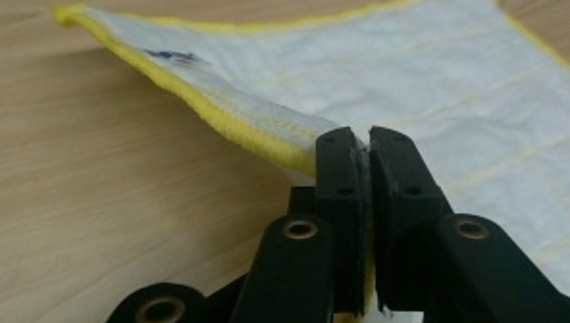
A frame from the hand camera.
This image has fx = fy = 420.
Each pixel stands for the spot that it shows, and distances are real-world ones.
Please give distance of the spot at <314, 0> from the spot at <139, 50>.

124 mm

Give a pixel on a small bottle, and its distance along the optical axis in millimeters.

I can't spot any small bottle.

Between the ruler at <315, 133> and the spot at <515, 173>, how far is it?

The camera can't see the ruler from here.

